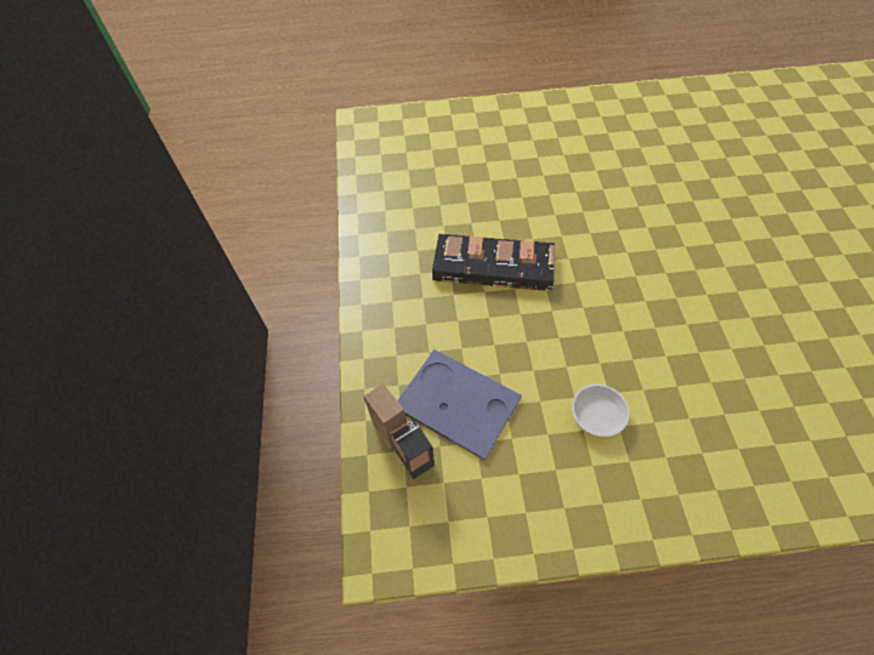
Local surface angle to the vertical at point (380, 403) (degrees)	89
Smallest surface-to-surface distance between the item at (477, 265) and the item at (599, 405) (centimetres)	17
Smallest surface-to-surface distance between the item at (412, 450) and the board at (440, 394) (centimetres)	2
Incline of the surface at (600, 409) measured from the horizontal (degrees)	0
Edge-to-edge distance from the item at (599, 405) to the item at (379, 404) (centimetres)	21
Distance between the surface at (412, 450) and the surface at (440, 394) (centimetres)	12
